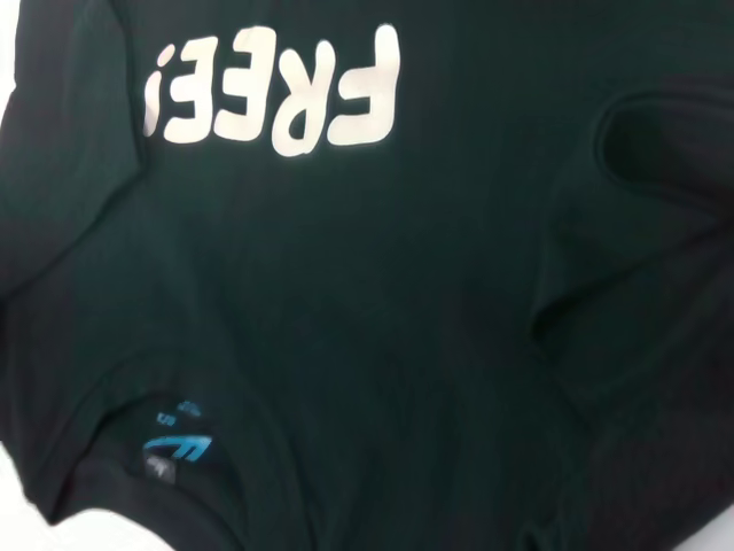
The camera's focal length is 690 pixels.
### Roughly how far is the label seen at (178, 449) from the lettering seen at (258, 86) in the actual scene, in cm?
17.1 cm.

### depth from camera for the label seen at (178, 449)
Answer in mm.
310 mm.

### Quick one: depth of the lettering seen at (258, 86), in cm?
33.1 cm.

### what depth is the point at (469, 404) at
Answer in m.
0.232 m.

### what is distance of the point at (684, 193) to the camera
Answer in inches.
7.9 in.

